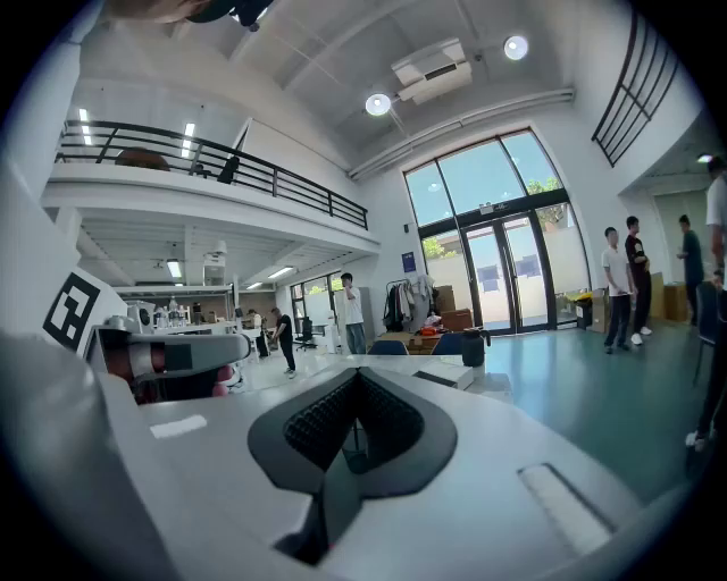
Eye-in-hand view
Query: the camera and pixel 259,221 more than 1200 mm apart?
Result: Yep
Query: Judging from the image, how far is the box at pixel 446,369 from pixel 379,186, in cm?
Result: ~456.9 cm
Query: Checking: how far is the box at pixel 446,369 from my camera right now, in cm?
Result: ~72.3 cm
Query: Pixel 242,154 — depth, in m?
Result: ~1.933 m
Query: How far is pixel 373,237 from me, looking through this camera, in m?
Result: ~3.901 m
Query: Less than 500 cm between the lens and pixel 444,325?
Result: Yep
